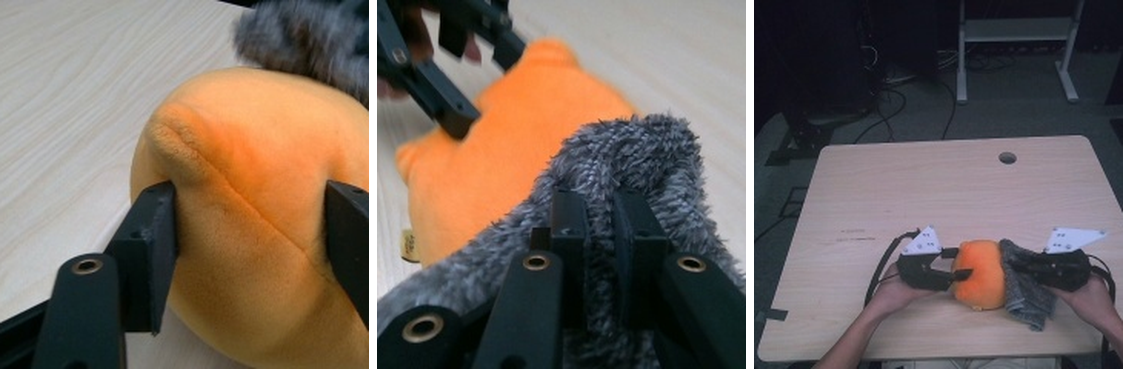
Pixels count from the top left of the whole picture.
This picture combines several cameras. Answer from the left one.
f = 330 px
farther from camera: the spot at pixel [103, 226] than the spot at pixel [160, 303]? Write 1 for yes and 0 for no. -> 1
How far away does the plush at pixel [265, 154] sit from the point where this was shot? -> 9.2 centimetres
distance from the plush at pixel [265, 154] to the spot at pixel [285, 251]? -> 2.8 centimetres
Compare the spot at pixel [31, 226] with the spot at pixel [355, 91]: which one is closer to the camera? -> the spot at pixel [355, 91]
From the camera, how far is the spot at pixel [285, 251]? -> 9.1 centimetres
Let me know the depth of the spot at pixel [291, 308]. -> 9.1 centimetres
